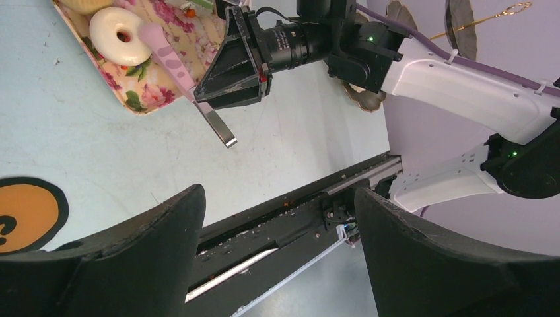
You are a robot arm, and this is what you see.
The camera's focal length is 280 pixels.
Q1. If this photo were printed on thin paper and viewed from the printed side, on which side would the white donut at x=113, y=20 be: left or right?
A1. left

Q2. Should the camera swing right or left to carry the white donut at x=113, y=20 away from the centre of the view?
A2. right

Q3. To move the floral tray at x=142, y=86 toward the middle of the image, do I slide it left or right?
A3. right

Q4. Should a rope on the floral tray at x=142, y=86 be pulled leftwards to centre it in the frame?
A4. no

